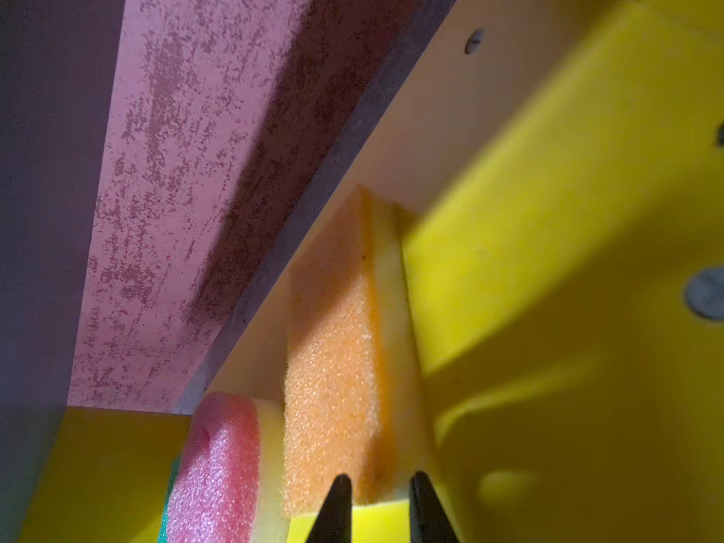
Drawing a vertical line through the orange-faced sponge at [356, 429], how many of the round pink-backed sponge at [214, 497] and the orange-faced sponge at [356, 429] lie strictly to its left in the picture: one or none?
one

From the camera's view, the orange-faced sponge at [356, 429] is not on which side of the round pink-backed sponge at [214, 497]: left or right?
left

